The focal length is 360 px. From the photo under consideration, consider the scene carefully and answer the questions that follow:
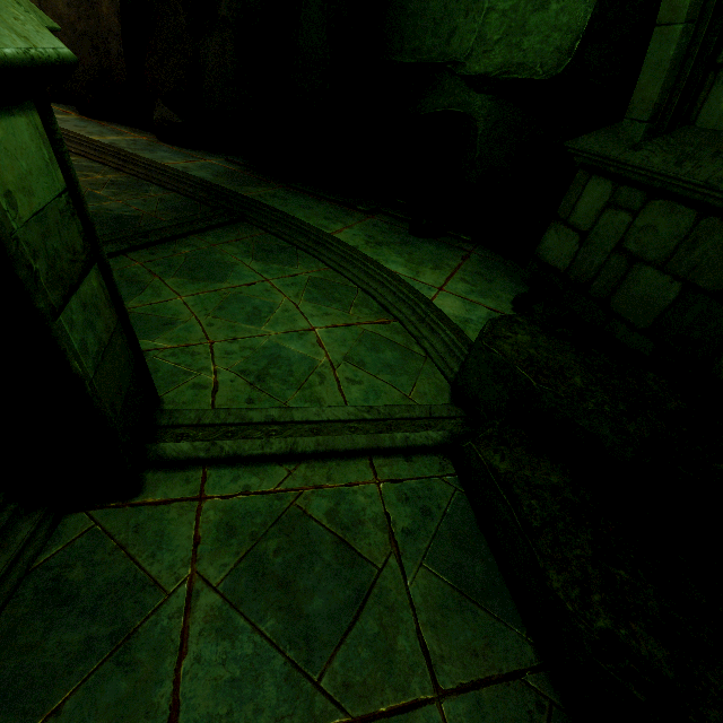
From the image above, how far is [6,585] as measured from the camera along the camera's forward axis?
5.85ft

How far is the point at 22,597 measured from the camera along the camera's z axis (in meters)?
1.78

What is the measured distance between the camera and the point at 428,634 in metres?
1.98

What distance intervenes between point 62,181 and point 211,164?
720 cm

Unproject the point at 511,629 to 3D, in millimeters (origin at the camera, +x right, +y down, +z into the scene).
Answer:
(860, 1541, 2076)

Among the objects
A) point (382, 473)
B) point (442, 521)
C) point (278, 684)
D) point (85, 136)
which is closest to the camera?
point (278, 684)

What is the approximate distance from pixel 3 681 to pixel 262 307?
3377mm

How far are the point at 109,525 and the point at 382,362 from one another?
2615 mm

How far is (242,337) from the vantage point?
12.2ft

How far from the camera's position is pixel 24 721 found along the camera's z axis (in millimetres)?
1474

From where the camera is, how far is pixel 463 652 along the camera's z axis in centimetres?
195

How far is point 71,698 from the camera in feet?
5.08

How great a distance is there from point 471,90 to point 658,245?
3282 mm

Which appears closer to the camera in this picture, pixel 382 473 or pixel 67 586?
pixel 67 586

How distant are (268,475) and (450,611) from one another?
142 centimetres

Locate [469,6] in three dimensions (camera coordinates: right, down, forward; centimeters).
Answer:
(135, -445, 453)

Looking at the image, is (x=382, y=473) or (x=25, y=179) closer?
(x=25, y=179)

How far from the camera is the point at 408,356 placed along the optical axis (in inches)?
159

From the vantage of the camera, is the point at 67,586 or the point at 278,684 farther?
the point at 67,586

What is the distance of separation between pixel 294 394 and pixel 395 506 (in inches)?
51.2

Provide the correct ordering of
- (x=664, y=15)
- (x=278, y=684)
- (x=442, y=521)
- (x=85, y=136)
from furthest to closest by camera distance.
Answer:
1. (x=85, y=136)
2. (x=664, y=15)
3. (x=442, y=521)
4. (x=278, y=684)

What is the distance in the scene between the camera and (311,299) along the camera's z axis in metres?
4.61

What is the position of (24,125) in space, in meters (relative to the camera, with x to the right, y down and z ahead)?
(-1.40, -0.98, 1.50)
